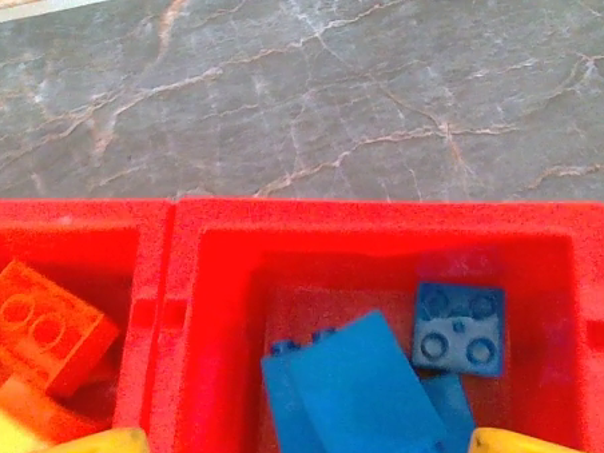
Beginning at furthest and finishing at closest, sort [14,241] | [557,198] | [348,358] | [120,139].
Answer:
[120,139]
[557,198]
[14,241]
[348,358]

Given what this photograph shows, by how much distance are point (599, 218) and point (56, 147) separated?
246mm

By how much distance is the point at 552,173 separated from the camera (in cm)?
21.9

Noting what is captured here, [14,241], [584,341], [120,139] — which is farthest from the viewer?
[120,139]

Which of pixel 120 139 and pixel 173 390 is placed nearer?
pixel 173 390

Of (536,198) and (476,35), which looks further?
(476,35)

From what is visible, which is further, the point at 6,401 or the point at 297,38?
the point at 297,38

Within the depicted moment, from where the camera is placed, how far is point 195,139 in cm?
25.6

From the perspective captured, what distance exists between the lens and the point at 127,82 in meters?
0.274

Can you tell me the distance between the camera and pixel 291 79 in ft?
0.843

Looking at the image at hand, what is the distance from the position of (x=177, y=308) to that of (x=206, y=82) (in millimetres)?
152

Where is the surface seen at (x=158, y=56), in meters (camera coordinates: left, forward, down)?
(0.074, 0.276, -0.088)

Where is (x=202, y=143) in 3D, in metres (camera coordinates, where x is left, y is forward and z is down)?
(0.048, 0.255, -0.040)

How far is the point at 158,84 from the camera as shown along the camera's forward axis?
0.887 ft

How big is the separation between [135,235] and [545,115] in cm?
17.8

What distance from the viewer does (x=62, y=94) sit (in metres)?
0.280

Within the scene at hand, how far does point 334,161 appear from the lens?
239 mm

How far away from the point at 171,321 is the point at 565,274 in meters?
0.108

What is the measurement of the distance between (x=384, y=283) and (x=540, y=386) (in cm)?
6.5

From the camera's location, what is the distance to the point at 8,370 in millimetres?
186

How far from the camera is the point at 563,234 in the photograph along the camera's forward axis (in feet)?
0.441

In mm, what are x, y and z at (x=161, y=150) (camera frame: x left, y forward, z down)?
(69, 257, -37)

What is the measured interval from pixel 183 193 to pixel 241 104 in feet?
0.169
